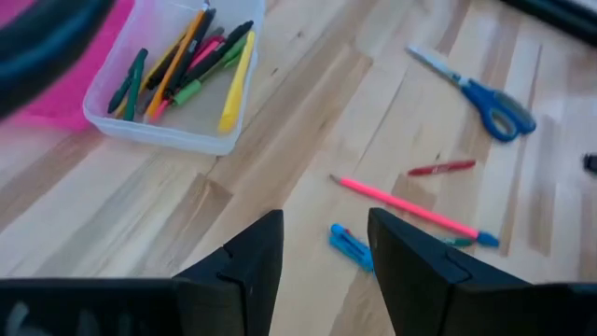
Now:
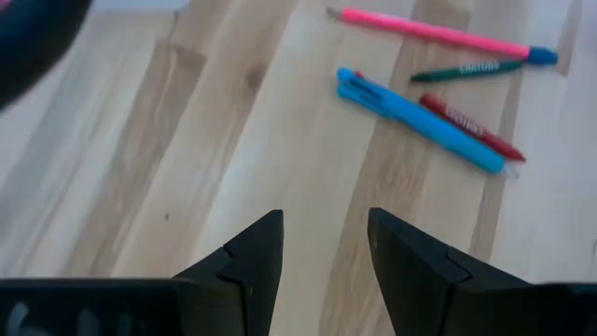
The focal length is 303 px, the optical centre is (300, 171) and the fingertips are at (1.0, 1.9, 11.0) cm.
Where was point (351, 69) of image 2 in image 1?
[342, 226]
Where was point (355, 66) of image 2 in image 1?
[346, 224]
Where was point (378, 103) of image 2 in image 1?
[360, 256]
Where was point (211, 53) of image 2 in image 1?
[236, 192]
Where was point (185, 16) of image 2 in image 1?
[223, 160]
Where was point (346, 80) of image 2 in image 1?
[337, 234]
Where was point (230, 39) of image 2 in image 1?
[254, 184]
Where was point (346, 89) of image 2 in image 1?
[336, 240]
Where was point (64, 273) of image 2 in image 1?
out of view
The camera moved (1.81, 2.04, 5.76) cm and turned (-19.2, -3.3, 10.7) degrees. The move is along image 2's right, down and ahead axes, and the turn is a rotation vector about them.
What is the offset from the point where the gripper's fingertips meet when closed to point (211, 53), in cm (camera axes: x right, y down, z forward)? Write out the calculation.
In image 1: (236, 192)
Lens distortion: small
Corrected for the turn = (236, 192) rotated by (19.2, 3.3, -10.7) degrees = (248, 100)
Shift in y = 100 - 53 = 47 px
Pixels from centre = 100 - 171 = -71 px
Depth = (focal length * move down - pixels from centre * move ahead) / shift = (303 * 2.04 - (-71) * 5.76) / 47 = (618.12 - (-408.96)) / 47 = 1027.08 / 47 = 21.9 cm
Right of the camera = (x - centre x) * depth / focal length = (211 - 300) * 21.9 / 303 = -6.4 cm
Down from the camera = (y - centre y) * depth / focal length = (53 - 171) * 21.9 / 303 = -8.5 cm
Offset = (right, down, depth) - fingertips = (-6.4, -8.5, 21.9) - (1.0, 1.9, 11.0) = (-7.4, -10.4, 10.9) cm
Between the fingers? no
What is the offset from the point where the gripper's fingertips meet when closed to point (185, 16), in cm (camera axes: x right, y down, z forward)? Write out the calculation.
In image 1: (223, 160)
Lens distortion: small
Corrected for the turn = (223, 160) rotated by (19.2, 3.3, -10.7) degrees = (227, 69)
Shift in y = 69 - 16 = 53 px
Pixels from centre = 69 - 171 = -102 px
Depth = (focal length * move down - pixels from centre * move ahead) / shift = (303 * 2.04 - (-102) * 5.76) / 53 = (618.12 - (-587.52)) / 53 = 1205.64 / 53 = 22.7 cm
Right of the camera ~ -8.8 cm
Down from the camera ~ -11.7 cm
Offset = (right, down, depth) - fingertips = (-8.8, -11.7, 22.7) - (1.0, 1.9, 11.0) = (-9.8, -13.6, 11.7) cm
Between the fingers? no
